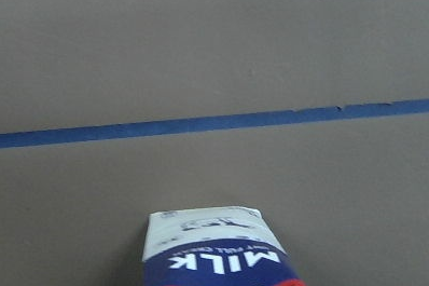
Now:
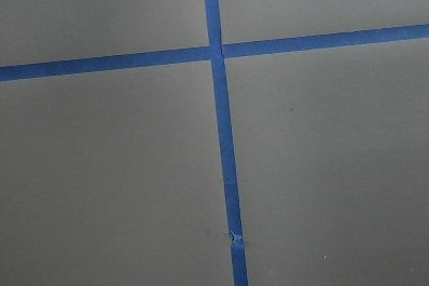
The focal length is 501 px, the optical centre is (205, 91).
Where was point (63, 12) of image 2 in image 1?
out of view
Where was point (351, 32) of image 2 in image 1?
[97, 127]
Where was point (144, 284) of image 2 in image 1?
out of view
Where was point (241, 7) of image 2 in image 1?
out of view
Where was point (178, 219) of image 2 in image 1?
out of view
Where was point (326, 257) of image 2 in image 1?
out of view
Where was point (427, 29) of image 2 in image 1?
[179, 125]
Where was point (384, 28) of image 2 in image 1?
[132, 123]
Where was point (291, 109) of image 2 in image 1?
[27, 208]
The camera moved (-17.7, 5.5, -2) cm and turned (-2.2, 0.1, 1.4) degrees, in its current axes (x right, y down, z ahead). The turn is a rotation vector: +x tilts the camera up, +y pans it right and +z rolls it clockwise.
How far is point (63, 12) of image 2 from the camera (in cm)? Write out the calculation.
Match in image 1: out of view, so can't triangulate
Depth ≈ 34.5 cm
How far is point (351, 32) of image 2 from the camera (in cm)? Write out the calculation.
Match in image 1: (97, 127)
Lens distortion: small
With the camera's turn undone = (97, 127) rotated by (2.2, -0.1, -1.4) degrees = (97, 110)
Shift in x = 97 - 351 = -254 px
Pixels from centre = 97 - 205 = -108 px
Depth = (focal length · move right - pixels from centre · move ahead) / shift = (501 · (-17.7) - (-108) · (-2)) / (-254) = (-8867.7 - 216) / (-254) = -9083.7 / (-254) = 35.8 cm
